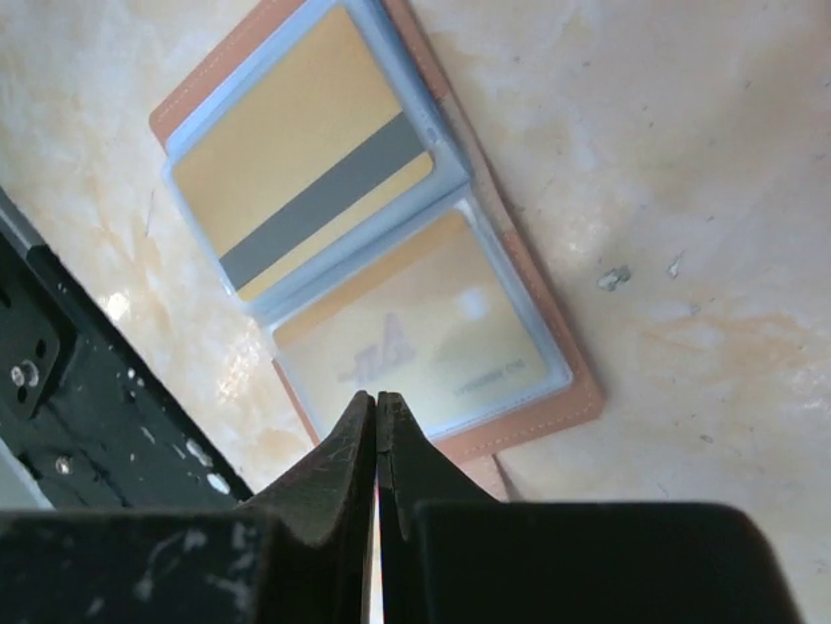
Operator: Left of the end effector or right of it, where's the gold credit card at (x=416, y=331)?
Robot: From what I can see, right.
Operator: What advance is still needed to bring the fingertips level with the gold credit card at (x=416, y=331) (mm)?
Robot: 36 mm from the fingertips.
